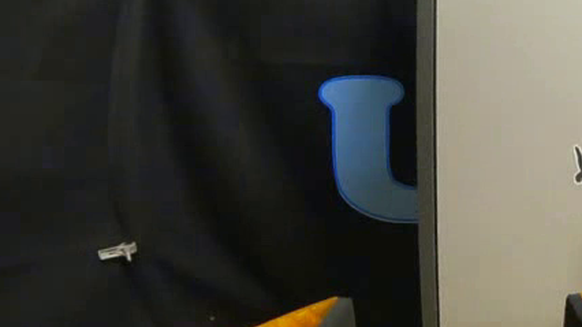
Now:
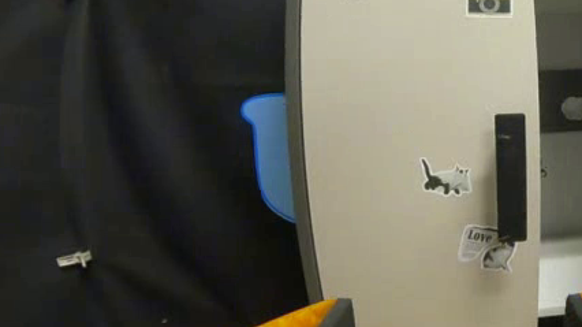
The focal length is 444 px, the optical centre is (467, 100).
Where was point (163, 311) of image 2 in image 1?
[211, 310]
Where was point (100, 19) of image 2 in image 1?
out of view
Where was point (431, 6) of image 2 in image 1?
out of view
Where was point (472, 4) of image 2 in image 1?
out of view
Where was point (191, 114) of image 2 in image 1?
[262, 96]
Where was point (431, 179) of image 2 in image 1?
out of view
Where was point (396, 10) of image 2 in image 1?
out of view
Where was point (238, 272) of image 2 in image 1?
[302, 269]
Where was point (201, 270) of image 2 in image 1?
[260, 266]
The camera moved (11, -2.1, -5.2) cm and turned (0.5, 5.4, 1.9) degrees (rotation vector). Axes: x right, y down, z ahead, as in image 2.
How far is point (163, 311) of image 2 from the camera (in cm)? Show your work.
Same point in image 1: (211, 310)
Lens distortion: too large to triangulate
Depth ~ 77.4 cm
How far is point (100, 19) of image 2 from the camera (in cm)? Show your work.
Same point in image 1: out of view, so can't triangulate
Depth ~ 72.8 cm
